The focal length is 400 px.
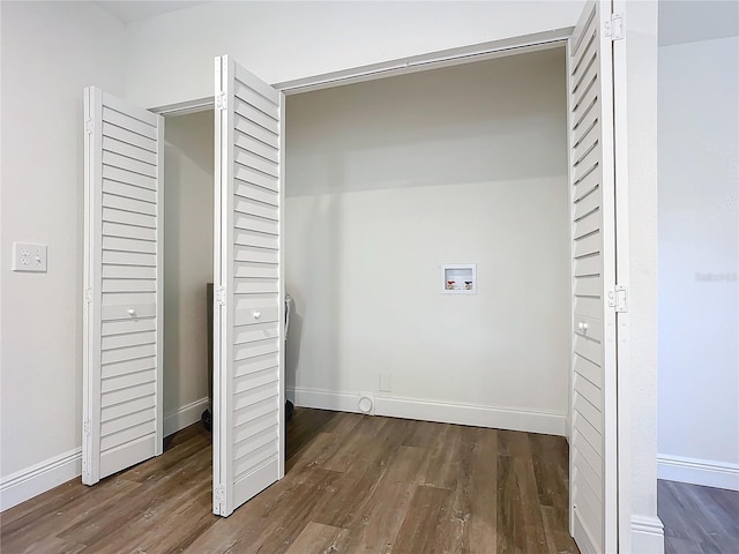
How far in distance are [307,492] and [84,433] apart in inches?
47.1

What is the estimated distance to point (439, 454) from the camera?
2447mm

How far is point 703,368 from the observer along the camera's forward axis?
2139mm

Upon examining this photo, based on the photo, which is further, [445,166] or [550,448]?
[445,166]

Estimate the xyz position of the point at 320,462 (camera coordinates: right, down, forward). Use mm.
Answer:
(-284, 1072, 2338)

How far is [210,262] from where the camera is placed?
3.17m

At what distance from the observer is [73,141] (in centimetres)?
217

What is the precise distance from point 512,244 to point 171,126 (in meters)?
2.50

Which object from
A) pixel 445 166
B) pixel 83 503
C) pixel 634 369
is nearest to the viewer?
pixel 634 369

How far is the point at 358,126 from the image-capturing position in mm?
3242

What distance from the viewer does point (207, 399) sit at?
3.12 m

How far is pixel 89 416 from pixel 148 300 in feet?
2.17

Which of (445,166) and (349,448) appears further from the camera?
(445,166)

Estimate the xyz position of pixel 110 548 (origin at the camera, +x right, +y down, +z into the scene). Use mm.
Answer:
(-1015, 1064, 1582)

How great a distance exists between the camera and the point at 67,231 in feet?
7.00

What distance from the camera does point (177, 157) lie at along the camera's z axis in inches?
111

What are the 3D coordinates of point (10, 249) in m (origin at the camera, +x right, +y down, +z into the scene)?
(-1.67, -0.13, 1.88)

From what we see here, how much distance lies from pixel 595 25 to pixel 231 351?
6.10 ft

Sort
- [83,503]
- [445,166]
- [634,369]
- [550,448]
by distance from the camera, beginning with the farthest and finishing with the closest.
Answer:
1. [445,166]
2. [550,448]
3. [83,503]
4. [634,369]

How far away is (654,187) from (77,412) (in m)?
2.93

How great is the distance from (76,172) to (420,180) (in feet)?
7.11

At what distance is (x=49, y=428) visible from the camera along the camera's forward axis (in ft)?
6.68

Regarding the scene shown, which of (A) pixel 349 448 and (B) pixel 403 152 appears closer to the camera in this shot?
(A) pixel 349 448
